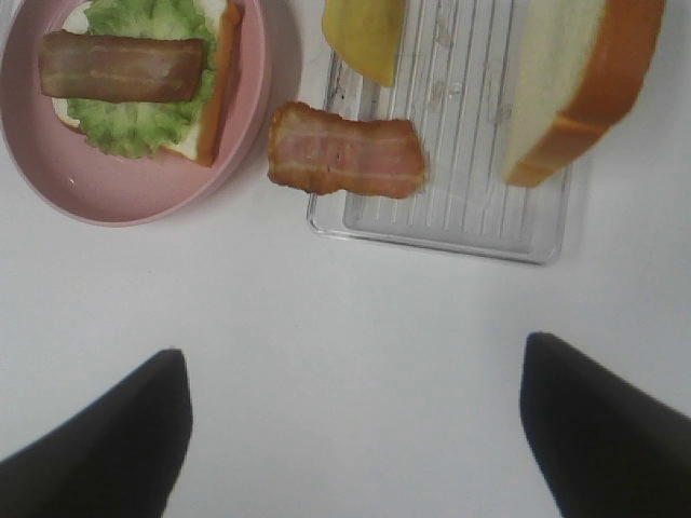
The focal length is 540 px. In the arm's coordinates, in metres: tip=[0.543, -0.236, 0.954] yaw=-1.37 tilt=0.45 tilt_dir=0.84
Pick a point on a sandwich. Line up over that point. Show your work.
Sandwich: pixel (154, 99)
Where the gripper would land: (435, 289)
Gap right in the image: about -0.178 m
Gap up in the image: about 0.120 m
Image right, in the arm's axes = (cos(yaw), sin(yaw)) = (cos(-1.37), sin(-1.37)) = (0.199, -0.980)
Image up, in the arm's axes = (-sin(yaw), cos(yaw)) = (0.980, 0.199)
Move = gap right * image right + gap up * image up = -0.178 * (0.199, -0.980) + 0.120 * (0.980, 0.199) = (0.082, 0.198) m
Goal = tip + move = (0.543, -0.236) + (0.082, 0.198) = (0.625, -0.038) m
Distance to move = sqrt(0.082^2 + 0.198^2) = 0.214 m
Already lined up (within 0.02 m)? 0.214 >= 0.02, so no
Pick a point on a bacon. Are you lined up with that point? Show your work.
Bacon: pixel (322, 153)
Where the gripper would land: (435, 289)
Gap right in the image: about -0.055 m
Gap up in the image: about 0.075 m
Image right, in the arm's axes = (cos(yaw), sin(yaw)) = (cos(-1.37), sin(-1.37)) = (0.199, -0.980)
Image up, in the arm's axes = (-sin(yaw), cos(yaw)) = (0.980, 0.199)
Move = gap right * image right + gap up * image up = -0.055 * (0.199, -0.980) + 0.075 * (0.980, 0.199) = (0.063, 0.069) m
Goal = tip + move = (0.543, -0.236) + (0.063, 0.069) = (0.606, -0.167) m
Distance to move = sqrt(0.063^2 + 0.069^2) = 0.093 m
Lined up (within 0.02 m)? 0.093 >= 0.02, so no
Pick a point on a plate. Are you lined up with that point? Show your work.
Plate: pixel (97, 188)
Where the gripper would land: (435, 289)
Gap right in the image: about -0.237 m
Gap up in the image: about 0.066 m
Image right, in the arm's axes = (cos(yaw), sin(yaw)) = (cos(-1.37), sin(-1.37)) = (0.199, -0.980)
Image up, in the arm's axes = (-sin(yaw), cos(yaw)) = (0.980, 0.199)
Move = gap right * image right + gap up * image up = -0.237 * (0.199, -0.980) + 0.066 * (0.980, 0.199) = (0.018, 0.245) m
Goal = tip + move = (0.543, -0.236) + (0.018, 0.245) = (0.561, 0.009) m
Distance to move = sqrt(0.018^2 + 0.245^2) = 0.246 m
Lined up (within 0.02 m)? 0.246 >= 0.02, so no
